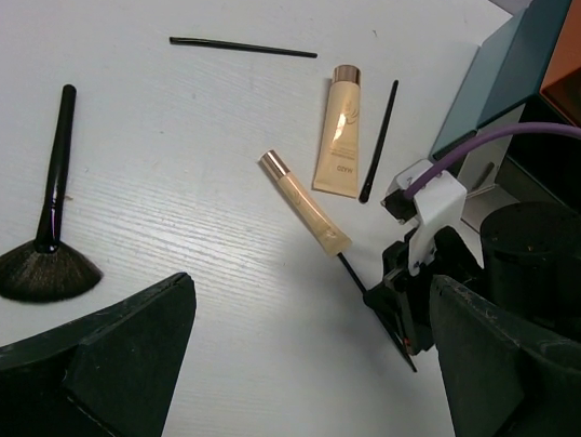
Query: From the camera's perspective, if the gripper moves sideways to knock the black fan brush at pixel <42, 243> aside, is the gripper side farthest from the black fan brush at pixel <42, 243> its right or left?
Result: right
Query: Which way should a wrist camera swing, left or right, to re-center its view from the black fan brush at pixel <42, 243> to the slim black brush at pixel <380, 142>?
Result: right
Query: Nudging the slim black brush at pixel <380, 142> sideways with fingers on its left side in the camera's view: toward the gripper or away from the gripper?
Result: away from the gripper
